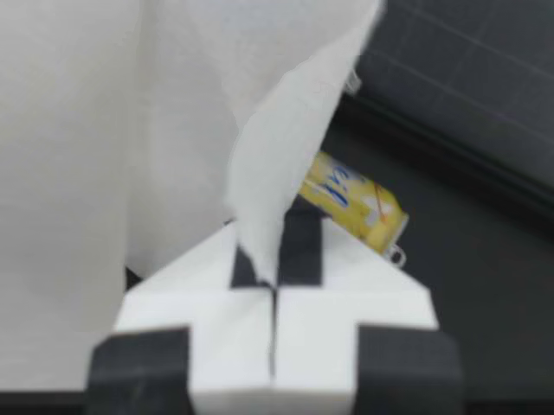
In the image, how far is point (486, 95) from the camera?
0.474 m

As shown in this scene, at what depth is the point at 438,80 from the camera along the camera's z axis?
488mm

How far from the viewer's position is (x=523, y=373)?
40.9cm

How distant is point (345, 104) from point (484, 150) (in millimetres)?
136

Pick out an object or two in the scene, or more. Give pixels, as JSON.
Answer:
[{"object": "loose sheet", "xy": [286, 155]}]

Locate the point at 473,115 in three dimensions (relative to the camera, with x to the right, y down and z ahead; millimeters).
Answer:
(178, -90, 493)

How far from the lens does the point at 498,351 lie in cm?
41.7

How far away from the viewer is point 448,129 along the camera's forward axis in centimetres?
51.5

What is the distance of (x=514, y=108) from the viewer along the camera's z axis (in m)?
0.470

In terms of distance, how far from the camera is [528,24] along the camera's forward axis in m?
0.421

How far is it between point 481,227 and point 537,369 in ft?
0.449

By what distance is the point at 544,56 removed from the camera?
1.411 ft

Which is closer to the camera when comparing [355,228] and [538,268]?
[355,228]

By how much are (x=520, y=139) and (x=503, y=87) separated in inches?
2.09

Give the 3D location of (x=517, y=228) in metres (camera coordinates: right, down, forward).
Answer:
(0.225, 0.012, 0.510)

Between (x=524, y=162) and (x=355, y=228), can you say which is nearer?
(x=355, y=228)

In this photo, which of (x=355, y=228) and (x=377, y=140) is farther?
(x=377, y=140)

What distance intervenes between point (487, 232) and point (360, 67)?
0.192m
